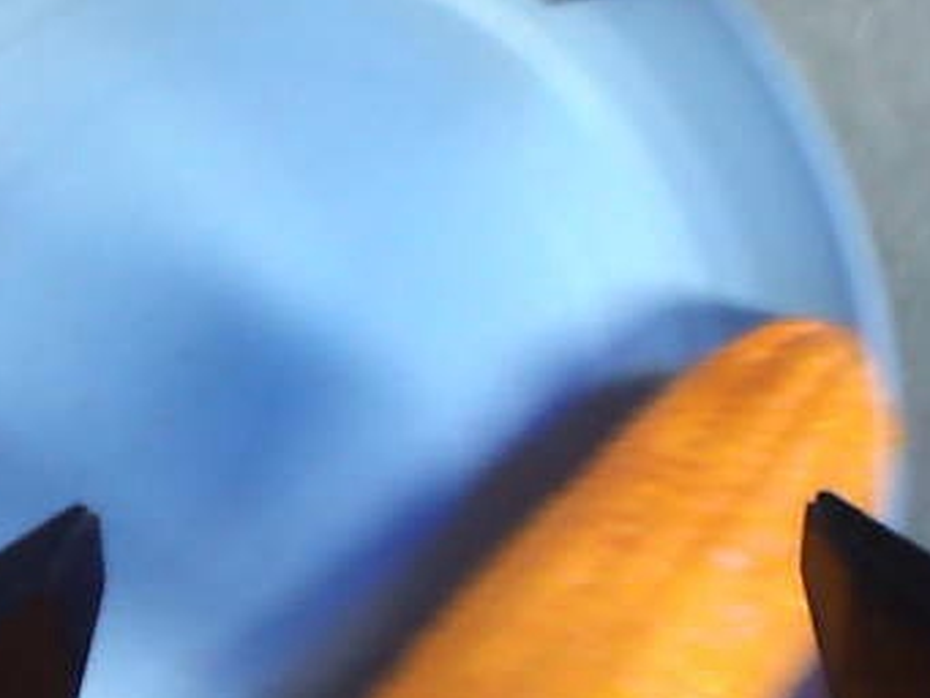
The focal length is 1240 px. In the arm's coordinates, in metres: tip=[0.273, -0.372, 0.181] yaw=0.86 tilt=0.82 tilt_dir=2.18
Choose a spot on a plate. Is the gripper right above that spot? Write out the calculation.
Plate: at (118, 132)
Spot straight below the gripper: (281, 674)
Offset right in the picture ≈ -0.042 m
Offset up in the picture ≈ 0.084 m
Picture right, in the arm's axes = (cos(yaw), sin(yaw)) = (cos(0.86), sin(0.86)) = (0.652, 0.758)
Picture up, in the arm's axes = (-sin(yaw), cos(yaw)) = (-0.758, 0.652)
Move = offset right · picture right + offset up · picture up = -0.042 · (0.652, 0.758) + 0.084 · (-0.758, 0.652) = (-0.091, 0.023) m
Goal = tip + move = (0.273, -0.372) + (-0.091, 0.023) = (0.182, -0.349) m
Length of the move = √((-0.091)² + 0.023²) = 0.094 m
Lined up (within 0.02 m)? 0.094 ≥ 0.02, so no
